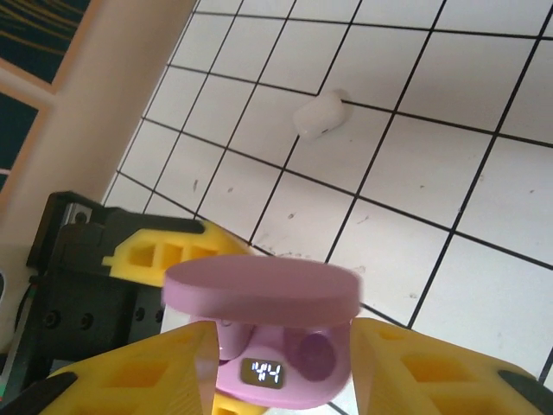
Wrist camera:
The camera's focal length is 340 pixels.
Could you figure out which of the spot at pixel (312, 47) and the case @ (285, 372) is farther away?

The spot at pixel (312, 47)

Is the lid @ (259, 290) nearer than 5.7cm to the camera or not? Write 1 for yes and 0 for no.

0

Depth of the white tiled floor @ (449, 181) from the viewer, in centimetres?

32.7cm

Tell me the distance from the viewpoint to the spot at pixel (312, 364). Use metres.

0.102m

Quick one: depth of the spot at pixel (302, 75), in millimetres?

439mm

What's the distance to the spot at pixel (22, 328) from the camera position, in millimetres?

127mm

